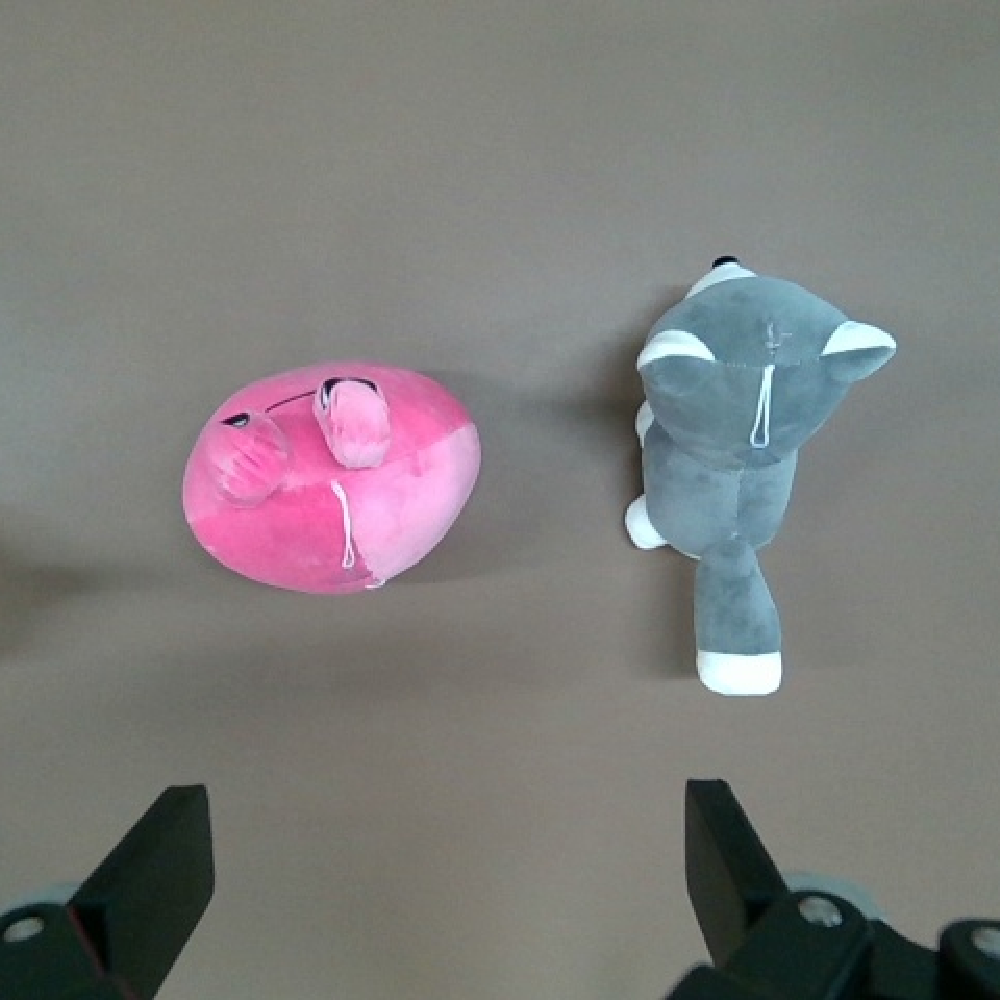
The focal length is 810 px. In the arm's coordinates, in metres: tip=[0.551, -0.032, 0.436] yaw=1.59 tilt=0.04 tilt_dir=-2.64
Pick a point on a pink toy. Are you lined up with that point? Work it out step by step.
Pink toy: at (334, 469)
Spot straight below the gripper: (494, 535)
Offset right in the image ≈ -0.082 m
Offset up in the image ≈ 0.058 m
Image right, in the arm's axes = (cos(yaw), sin(yaw)) = (cos(1.59), sin(1.59)) = (-0.019, 1.000)
Image up, in the arm's axes = (-sin(yaw), cos(yaw)) = (-1.000, -0.019)
Move = offset right × image right + offset up × image up = -0.082 × (-0.019, 1.000) + 0.058 × (-1.000, -0.019) = (-0.056, -0.083) m
Target = tip + move = (0.551, -0.032) + (-0.056, -0.083) = (0.495, -0.115) m
Length of the move = √((-0.056)² + (-0.083)²) = 0.100 m
Lined up (within 0.02 m)? 0.100 ≥ 0.02, so no
